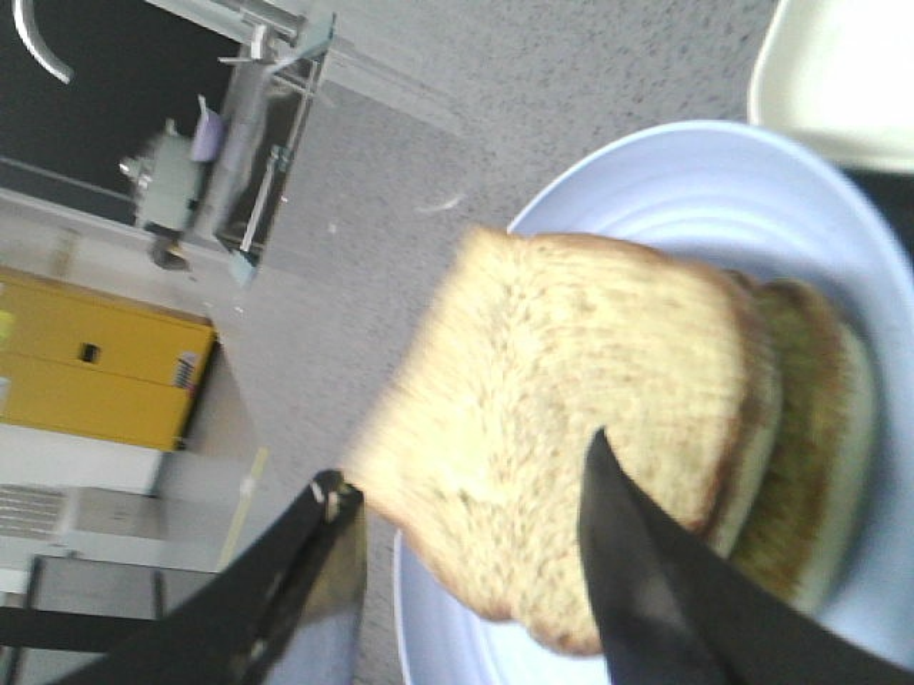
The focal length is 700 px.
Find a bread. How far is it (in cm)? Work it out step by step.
Position in the image: (553, 338)
Edges: (478, 613), (671, 258)
Size in pixels = √((671 - 478)² + (613 - 258)²) = 404 px
True size ≈ 10.5 cm
Depth = focal length × true size / size in pixels = 700 × 10.5 / 404 = 18.2 cm
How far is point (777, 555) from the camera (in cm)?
15.7
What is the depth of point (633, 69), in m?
0.297
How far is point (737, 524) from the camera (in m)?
0.155
